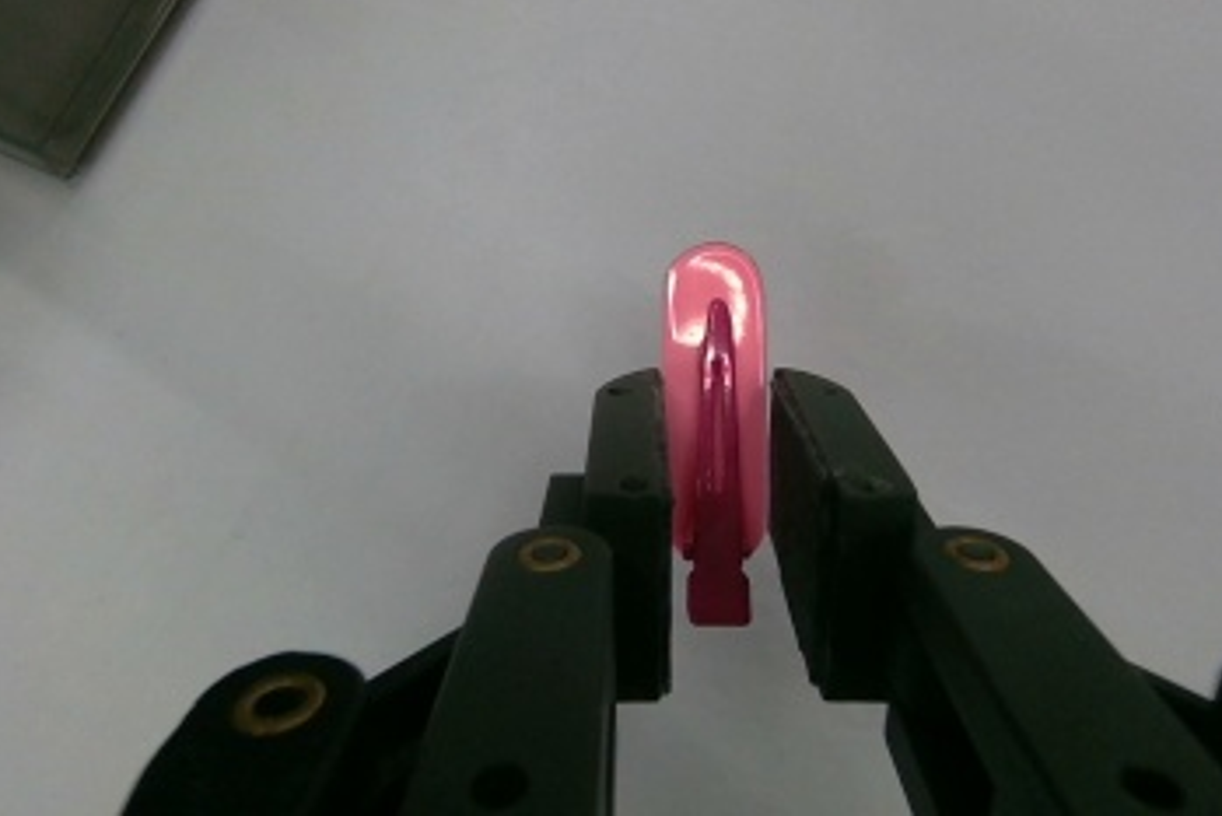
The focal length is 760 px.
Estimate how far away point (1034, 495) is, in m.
0.14
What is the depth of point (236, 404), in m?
0.15
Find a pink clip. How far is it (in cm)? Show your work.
Pixel: (716, 320)
Edge pixels: (714, 246), (714, 625)
Size in pixels = 625 - 246 = 379 px
Real size ≈ 4.7 cm
Distance from the camera = focal length × real size / size in pixels = 760 × 4.7 / 379 = 9.4 cm
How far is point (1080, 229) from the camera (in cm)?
14.1
